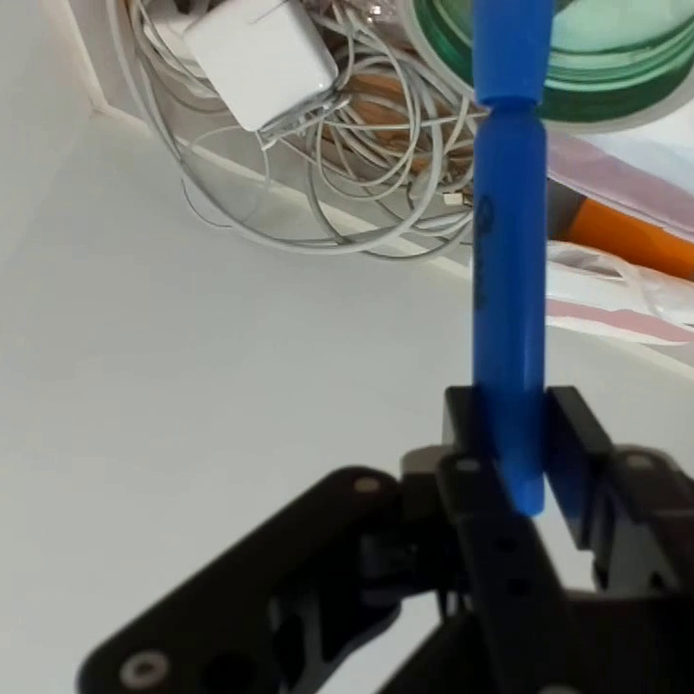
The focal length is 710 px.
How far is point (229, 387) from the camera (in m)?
0.538
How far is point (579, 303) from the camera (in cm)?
52.6
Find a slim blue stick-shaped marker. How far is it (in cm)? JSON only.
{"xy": [508, 261], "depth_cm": 15.7}
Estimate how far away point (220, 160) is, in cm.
54.4
